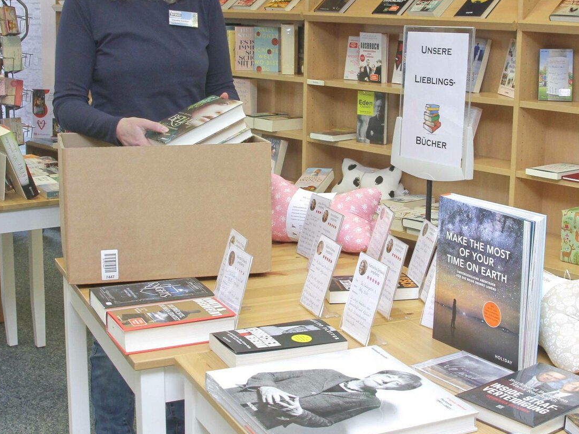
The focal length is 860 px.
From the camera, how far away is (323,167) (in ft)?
15.7

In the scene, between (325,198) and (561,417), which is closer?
(561,417)

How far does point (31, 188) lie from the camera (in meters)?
2.89

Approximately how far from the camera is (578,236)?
3365mm

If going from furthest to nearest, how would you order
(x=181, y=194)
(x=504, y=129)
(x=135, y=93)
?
1. (x=504, y=129)
2. (x=135, y=93)
3. (x=181, y=194)

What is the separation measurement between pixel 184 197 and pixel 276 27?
313cm

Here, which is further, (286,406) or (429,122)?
(429,122)

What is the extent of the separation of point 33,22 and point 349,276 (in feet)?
21.7

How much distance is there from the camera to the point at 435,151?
208cm

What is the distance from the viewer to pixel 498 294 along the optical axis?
1424 millimetres

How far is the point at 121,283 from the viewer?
185 centimetres

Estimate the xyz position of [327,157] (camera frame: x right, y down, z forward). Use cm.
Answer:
(21, -33, 481)

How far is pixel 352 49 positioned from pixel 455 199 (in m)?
3.07

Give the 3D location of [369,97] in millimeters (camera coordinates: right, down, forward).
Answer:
(407, -612, 4386)

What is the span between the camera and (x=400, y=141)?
7.23ft

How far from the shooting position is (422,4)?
13.1 ft

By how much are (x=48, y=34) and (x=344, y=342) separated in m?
5.94

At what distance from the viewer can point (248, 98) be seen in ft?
16.7

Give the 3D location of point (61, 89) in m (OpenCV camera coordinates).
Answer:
(-0.58, -0.32, 2.19)

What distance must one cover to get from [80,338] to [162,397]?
56 cm

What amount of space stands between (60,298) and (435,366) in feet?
11.0

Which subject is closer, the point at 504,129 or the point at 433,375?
the point at 433,375

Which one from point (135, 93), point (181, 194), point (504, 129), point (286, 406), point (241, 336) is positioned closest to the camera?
point (286, 406)
